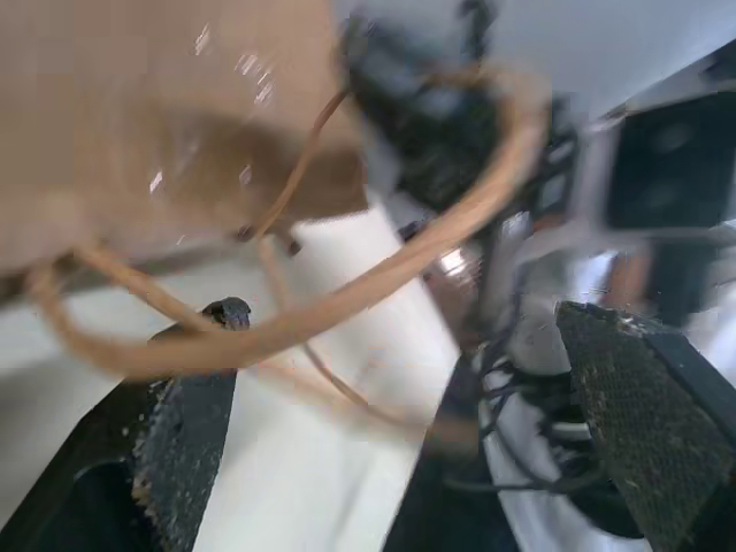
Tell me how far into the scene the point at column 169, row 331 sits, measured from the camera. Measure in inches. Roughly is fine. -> That's 3in.
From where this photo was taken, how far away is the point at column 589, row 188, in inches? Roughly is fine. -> 6in.
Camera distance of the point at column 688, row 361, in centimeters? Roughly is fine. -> Its depth is about 7cm.
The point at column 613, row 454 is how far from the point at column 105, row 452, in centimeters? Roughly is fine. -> About 8cm, straight-line.
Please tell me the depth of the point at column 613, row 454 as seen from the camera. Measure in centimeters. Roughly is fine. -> About 8cm.
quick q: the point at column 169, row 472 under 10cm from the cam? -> Yes.
